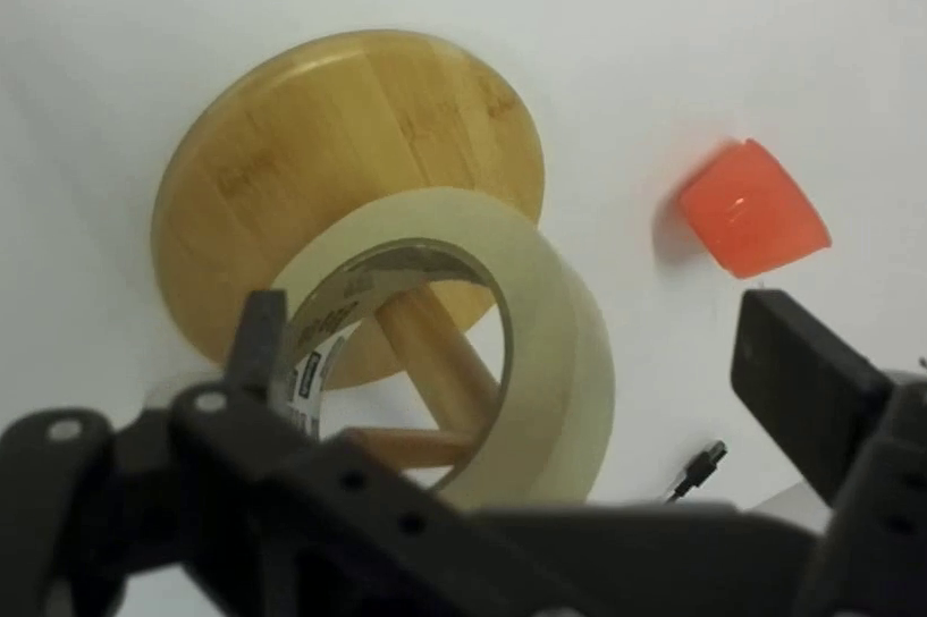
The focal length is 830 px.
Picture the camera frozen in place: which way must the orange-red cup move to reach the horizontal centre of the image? Left
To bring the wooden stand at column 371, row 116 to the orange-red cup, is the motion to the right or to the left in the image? Right
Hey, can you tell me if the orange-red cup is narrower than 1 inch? No
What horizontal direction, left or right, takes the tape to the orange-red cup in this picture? Right
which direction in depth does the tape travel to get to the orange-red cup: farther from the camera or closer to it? Farther
